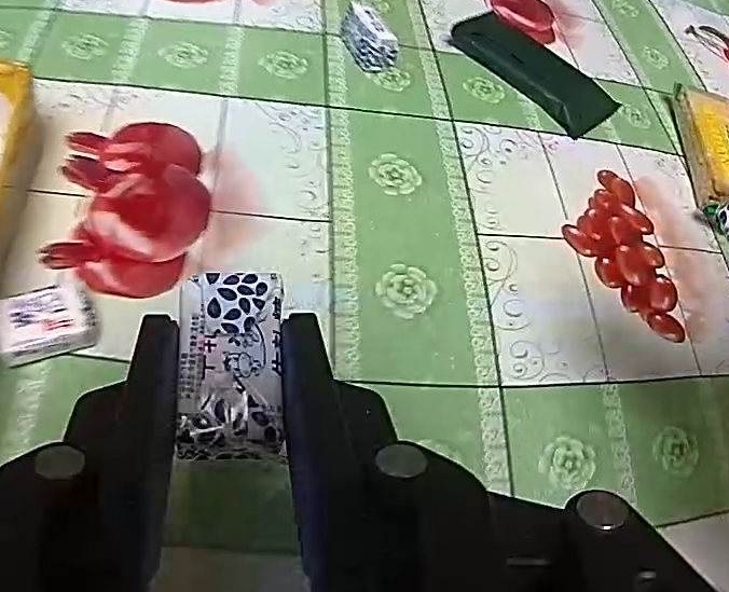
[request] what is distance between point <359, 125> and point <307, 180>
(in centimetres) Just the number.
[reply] 4.4
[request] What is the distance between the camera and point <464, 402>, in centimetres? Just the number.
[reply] 22.7
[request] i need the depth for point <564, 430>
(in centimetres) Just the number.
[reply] 22.9
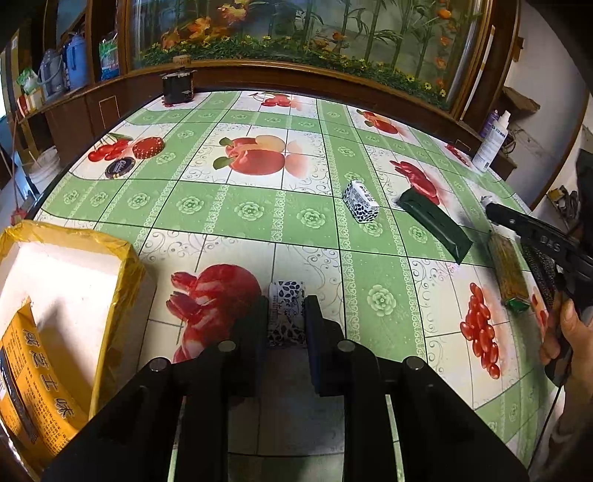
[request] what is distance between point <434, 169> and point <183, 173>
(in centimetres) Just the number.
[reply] 34.7
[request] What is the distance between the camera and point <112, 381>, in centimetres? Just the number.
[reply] 6.4
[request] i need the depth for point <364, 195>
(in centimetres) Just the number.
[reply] 17.5
